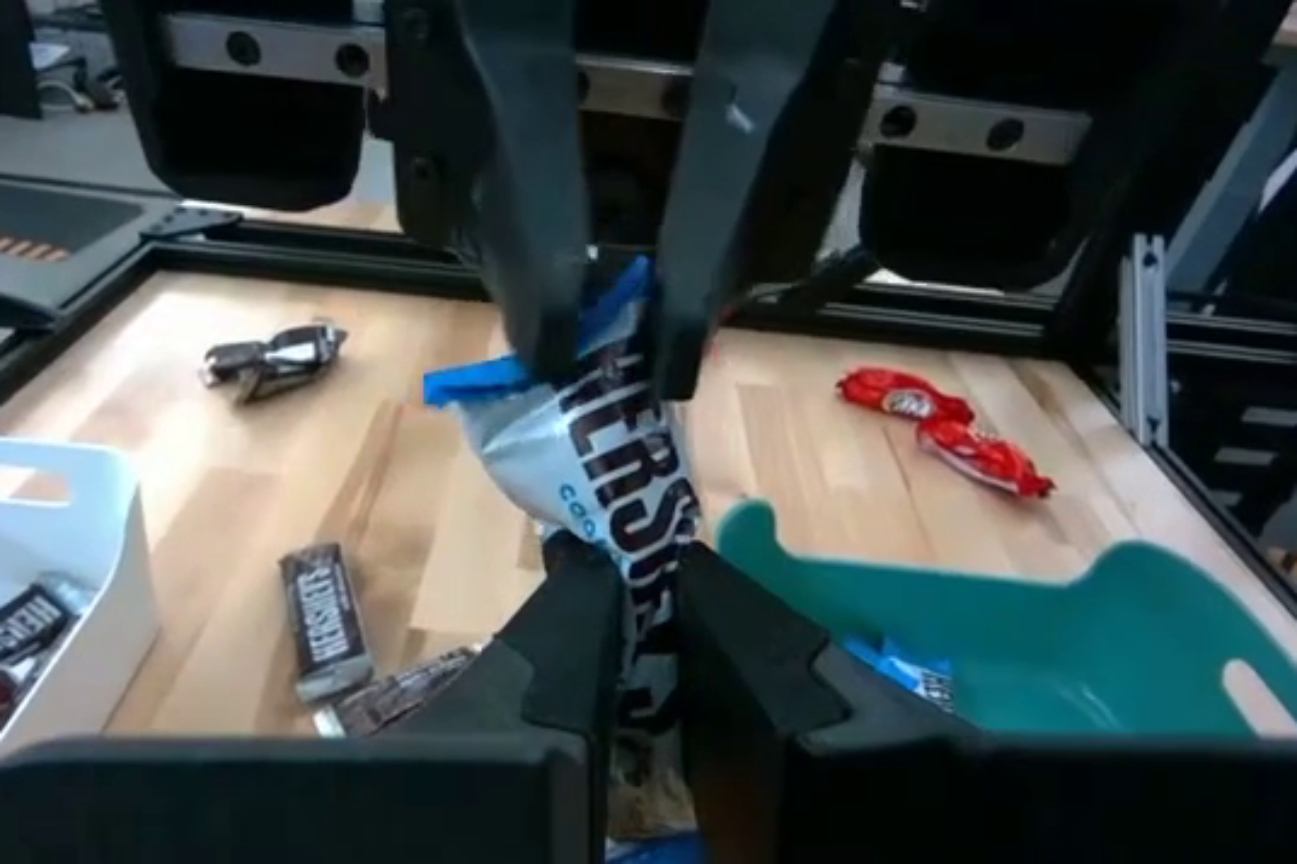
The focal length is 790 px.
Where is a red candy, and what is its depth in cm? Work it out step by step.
Pixel: (884, 390)
Edge pixels: (844, 380), (971, 411)
Span in pixels = √((971 − 844)² + (411 − 380)²) = 131 px
True span ≈ 8.3 cm
Distance = focal length × true span / span in pixels = 790 × 8.3 / 131 = 50.1 cm
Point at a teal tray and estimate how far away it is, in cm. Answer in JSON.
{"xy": [1094, 654], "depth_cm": 33.7}
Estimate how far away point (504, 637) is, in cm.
7.5
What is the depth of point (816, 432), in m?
0.508
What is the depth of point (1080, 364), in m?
0.608
